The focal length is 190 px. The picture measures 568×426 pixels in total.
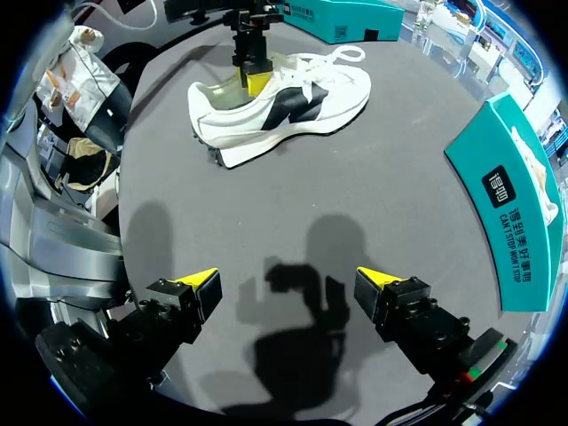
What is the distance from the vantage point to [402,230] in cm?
21.5

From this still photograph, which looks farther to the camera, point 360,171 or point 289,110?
point 360,171

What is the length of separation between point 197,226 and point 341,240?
0.20 meters

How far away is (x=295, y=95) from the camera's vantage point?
200 millimetres

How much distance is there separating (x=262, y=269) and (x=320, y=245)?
77 mm

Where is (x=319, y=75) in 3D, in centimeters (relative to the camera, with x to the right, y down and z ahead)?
(4.2, -17.0, 20.5)

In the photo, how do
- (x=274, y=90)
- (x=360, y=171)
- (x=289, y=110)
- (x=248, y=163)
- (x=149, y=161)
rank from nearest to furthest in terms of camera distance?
(x=274, y=90), (x=289, y=110), (x=360, y=171), (x=248, y=163), (x=149, y=161)

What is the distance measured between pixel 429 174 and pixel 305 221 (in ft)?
0.69

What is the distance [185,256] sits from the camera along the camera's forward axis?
9.21 inches

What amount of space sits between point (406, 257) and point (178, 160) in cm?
38.7

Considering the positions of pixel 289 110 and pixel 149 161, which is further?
pixel 149 161

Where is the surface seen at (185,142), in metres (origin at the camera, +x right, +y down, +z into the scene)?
(-0.191, -0.115, 0.299)

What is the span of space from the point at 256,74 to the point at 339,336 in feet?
1.04

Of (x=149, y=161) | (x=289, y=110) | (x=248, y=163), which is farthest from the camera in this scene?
(x=149, y=161)

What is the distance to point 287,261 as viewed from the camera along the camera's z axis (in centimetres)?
22.0

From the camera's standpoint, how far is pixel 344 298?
198mm

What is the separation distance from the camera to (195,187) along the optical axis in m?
0.27

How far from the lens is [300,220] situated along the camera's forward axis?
23.4cm

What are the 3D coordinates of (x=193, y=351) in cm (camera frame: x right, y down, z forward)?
(-13.9, 21.8, 18.7)

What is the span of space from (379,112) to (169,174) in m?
0.38

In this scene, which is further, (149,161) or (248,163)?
(149,161)

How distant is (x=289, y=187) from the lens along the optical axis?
0.25 m

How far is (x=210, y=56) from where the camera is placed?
1.353ft
